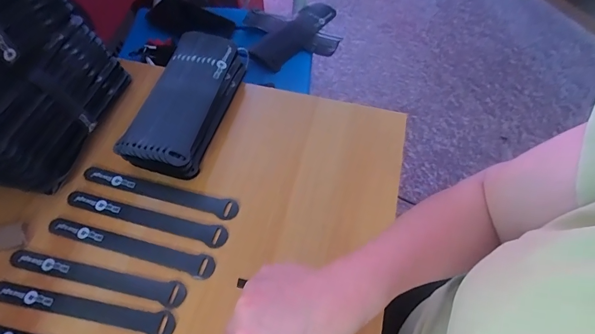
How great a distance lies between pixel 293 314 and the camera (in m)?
0.243

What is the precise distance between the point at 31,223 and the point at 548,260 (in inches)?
20.51

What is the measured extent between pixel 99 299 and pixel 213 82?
298 mm

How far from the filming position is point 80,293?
0.377 meters

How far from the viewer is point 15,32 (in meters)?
0.382

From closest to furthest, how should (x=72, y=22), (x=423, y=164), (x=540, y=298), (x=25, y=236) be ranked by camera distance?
(x=540, y=298) < (x=25, y=236) < (x=72, y=22) < (x=423, y=164)

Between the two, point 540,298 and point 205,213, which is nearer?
point 540,298

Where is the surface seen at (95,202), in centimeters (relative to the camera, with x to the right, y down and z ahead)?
(-25.3, 4.4, 43.1)

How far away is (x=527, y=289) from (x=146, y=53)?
72.0cm

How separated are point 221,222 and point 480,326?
28.7 centimetres

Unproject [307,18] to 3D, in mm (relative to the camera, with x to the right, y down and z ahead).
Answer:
(23, -346, 800)

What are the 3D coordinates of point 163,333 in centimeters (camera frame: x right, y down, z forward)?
(-13.8, 17.2, 35.5)

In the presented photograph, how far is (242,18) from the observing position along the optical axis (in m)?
0.790

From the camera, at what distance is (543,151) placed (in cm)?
30.0

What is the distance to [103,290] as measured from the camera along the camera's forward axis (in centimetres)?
37.8

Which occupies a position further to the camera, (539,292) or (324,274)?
(324,274)

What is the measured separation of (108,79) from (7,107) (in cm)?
15.0

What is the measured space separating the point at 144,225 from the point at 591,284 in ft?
1.349

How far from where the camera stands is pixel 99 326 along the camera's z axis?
361mm

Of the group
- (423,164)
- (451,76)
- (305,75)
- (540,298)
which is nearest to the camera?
(540,298)

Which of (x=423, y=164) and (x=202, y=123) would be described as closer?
(x=202, y=123)

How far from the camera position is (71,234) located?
411 mm

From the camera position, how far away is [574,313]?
191 millimetres
